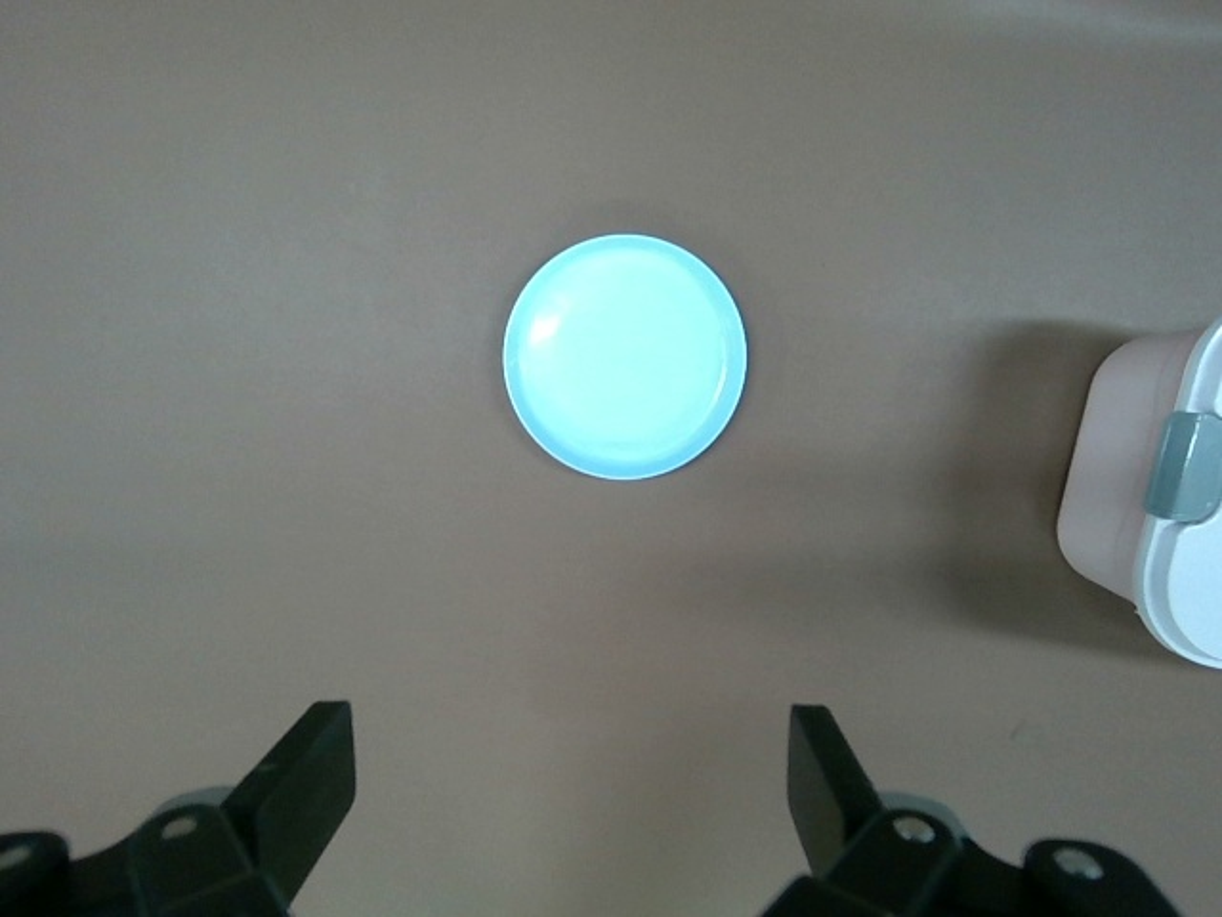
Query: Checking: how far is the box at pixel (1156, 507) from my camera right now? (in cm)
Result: That's 44.5 centimetres.
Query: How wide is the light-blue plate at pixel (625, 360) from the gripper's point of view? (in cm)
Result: 18.7 centimetres
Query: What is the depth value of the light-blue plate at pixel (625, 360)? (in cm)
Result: I'd estimate 57.8 centimetres.
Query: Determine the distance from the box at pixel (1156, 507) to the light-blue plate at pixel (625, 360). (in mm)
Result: Roughly 364 millimetres.
